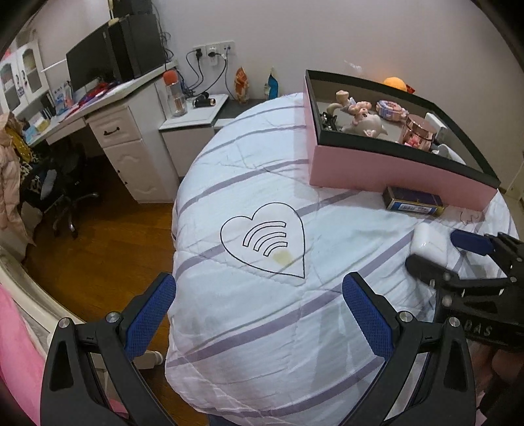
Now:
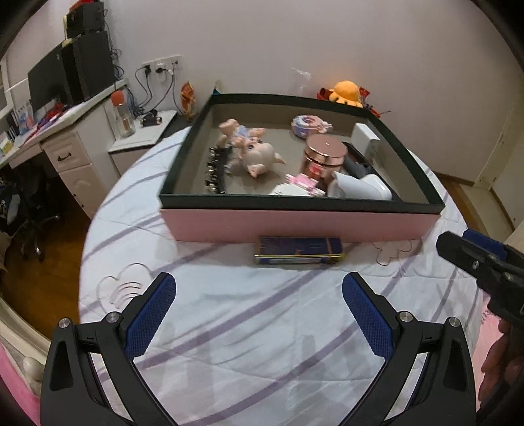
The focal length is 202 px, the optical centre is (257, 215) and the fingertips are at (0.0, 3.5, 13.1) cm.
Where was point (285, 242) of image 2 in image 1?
[407, 192]
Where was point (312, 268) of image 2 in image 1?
[425, 218]
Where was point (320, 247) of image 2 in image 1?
[430, 199]
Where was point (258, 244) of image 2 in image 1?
[390, 190]
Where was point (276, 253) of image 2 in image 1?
[405, 199]
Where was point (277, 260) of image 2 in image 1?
[404, 206]
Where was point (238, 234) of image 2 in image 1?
[370, 182]
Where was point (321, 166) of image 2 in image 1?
[420, 139]
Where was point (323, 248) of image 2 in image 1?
[432, 201]
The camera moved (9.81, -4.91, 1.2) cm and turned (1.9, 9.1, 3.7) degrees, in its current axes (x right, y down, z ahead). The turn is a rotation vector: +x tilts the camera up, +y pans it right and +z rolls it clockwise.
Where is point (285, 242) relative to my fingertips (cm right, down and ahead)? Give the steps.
Same point in image 1: (407, 192)
Lens distortion: too large to triangulate
Depth ≈ 17.0 cm
Right of the camera = (x - centre x) × depth / focal length = (285 - 257) × 17.0 / 202 = 2.4 cm
Down from the camera = (y - centre y) × depth / focal length = (242 - 215) × 17.0 / 202 = 2.3 cm
From the fingertips = (right, down, depth) - fingertips = (2.4, 2.3, 17.0) - (0.0, 3.5, 13.1) = (2.4, -1.2, 3.9) cm
Would closing now pinch that exact spot? no
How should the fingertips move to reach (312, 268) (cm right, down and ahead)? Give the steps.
Same point in image 1: (425, 218)
Lens distortion: too large to triangulate
Depth ≈ 16.8 cm
Right of the camera ≈ 4.8 cm
Down from the camera ≈ 4.6 cm
From the fingertips = (right, down, depth) - fingertips = (4.8, 4.6, 16.8) - (0.0, 3.5, 13.1) = (4.8, 1.1, 3.7) cm
Would closing now pinch that exact spot? no
